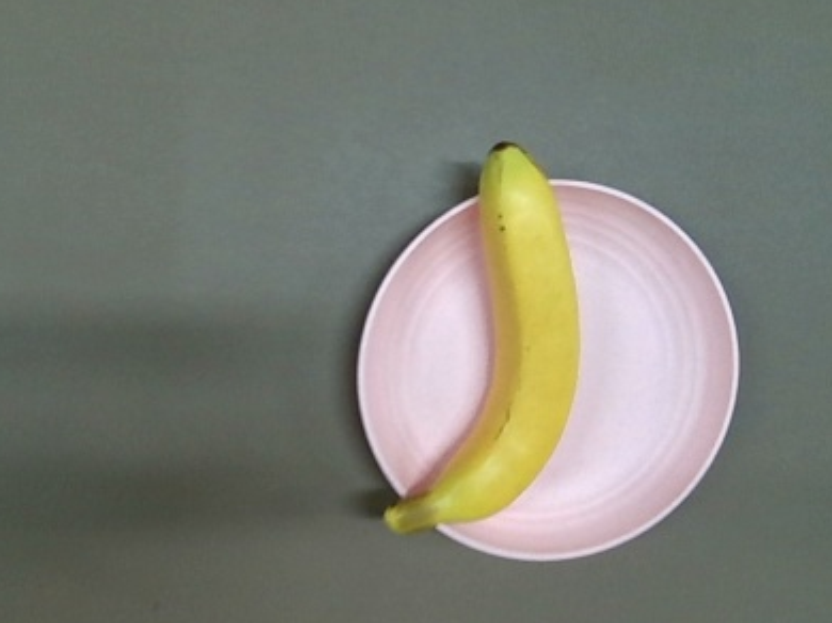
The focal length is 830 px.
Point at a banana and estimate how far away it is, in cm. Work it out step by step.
Location: (508, 444)
Edge pixels: (461, 520), (553, 194)
Size in the image = √((553 - 461)² + (520 - 194)²) = 339 px
True size ≈ 16.5 cm
Distance = focal length × true size / size in the image = 830 × 16.5 / 339 = 40.4 cm
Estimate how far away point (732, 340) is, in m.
0.426
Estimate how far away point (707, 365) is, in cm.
43.2
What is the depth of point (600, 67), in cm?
42.8
